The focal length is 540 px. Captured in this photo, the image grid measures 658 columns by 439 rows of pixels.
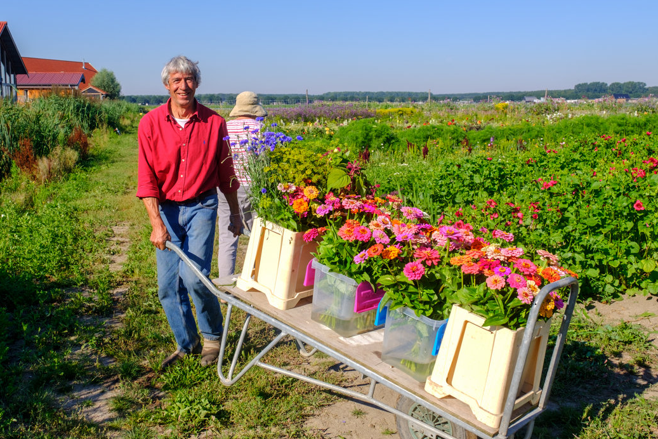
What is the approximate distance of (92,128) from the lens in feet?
64.5

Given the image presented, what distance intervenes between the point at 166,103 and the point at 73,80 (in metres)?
55.2

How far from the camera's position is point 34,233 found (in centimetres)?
644

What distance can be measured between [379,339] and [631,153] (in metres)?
5.57

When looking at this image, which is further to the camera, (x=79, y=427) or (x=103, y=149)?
(x=103, y=149)

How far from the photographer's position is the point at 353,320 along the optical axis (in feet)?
8.10

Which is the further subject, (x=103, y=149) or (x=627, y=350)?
(x=103, y=149)

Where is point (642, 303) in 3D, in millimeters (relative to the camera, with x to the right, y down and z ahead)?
(2524, 677, 4320)

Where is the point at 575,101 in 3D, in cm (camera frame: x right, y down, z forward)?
(1215, -584, 2653)

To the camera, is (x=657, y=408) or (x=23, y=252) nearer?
(x=657, y=408)

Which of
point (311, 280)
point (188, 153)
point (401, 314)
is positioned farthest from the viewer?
point (188, 153)

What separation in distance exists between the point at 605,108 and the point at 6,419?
25795mm

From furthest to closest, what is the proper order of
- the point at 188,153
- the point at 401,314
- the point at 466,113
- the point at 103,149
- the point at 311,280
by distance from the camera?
the point at 466,113, the point at 103,149, the point at 188,153, the point at 311,280, the point at 401,314

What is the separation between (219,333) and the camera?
3.61 m

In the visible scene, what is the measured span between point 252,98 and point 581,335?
3292mm

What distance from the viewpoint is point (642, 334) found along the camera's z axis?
3.83m

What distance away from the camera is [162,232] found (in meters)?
3.20

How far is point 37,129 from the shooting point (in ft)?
36.8

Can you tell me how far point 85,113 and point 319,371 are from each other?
18.0m

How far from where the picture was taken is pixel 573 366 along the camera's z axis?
135 inches

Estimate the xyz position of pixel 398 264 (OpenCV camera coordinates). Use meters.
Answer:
(0.31, 0.20, 2.35)

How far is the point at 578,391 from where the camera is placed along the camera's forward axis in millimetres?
3263

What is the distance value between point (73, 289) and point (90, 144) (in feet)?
40.0
